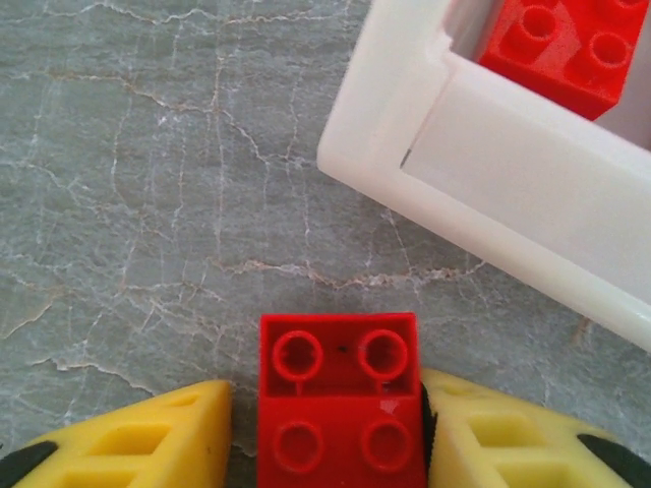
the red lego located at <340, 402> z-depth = 74 mm.
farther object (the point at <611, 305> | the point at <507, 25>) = The point at <507, 25>.
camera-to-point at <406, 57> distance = 60 mm.
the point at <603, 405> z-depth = 96 mm.
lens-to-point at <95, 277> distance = 99 mm.
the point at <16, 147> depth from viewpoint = 105 mm.
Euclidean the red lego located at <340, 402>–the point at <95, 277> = 68 mm.
